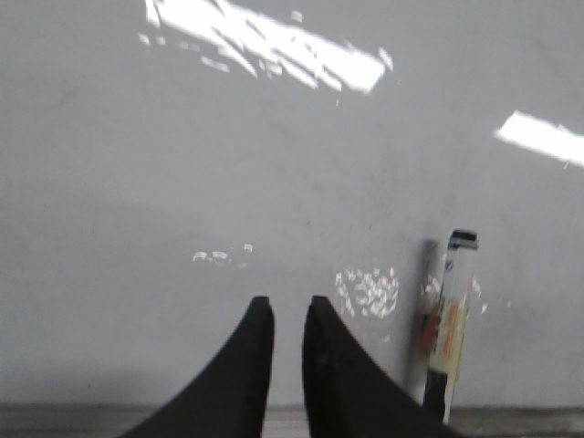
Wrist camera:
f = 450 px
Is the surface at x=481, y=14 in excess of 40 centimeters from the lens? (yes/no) No.
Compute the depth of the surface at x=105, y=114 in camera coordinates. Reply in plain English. Roughly 21.5 centimeters.
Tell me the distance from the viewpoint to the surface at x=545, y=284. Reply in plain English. The depth is 33.3 centimeters.
